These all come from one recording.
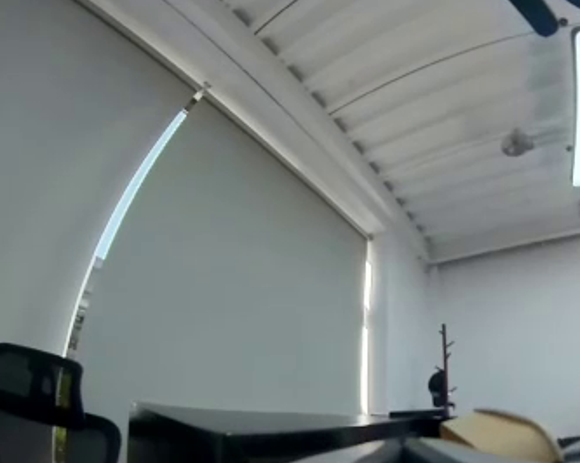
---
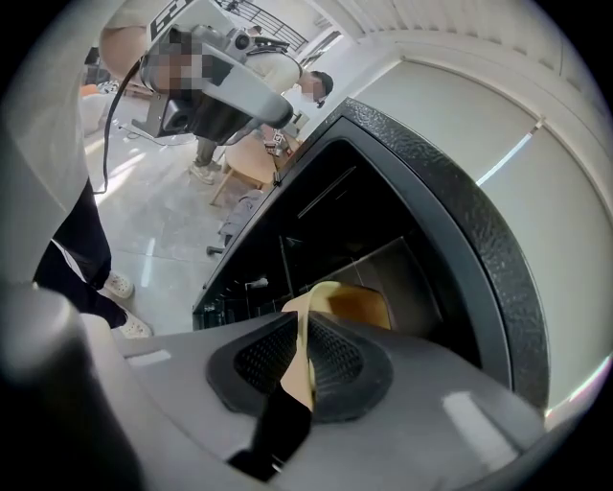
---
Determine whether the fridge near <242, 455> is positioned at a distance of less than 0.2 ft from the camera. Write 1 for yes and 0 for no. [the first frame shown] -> 0
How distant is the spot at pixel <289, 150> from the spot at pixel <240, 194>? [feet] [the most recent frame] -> In the real scene, the spot at pixel <240, 194> and the spot at pixel <289, 150> are separated by 2.6 ft, point to point.
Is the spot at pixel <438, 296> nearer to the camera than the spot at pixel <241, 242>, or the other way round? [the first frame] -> Of the spot at pixel <241, 242> and the spot at pixel <438, 296>, the shallower in depth is the spot at pixel <241, 242>.
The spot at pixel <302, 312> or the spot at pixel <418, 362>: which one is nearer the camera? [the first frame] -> In the depth comparison of the spot at pixel <302, 312> and the spot at pixel <418, 362>, the closer one is the spot at pixel <302, 312>.
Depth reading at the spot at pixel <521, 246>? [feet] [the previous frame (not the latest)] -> The estimated depth of the spot at pixel <521, 246> from the camera is 6.8 ft.
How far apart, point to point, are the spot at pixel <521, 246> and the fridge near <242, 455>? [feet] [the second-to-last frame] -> Measured point to point, the spot at pixel <521, 246> and the fridge near <242, 455> are 10.0 ft apart.
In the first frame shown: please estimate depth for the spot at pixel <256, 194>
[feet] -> By my estimate, the spot at pixel <256, 194> is 5.3 ft from the camera.
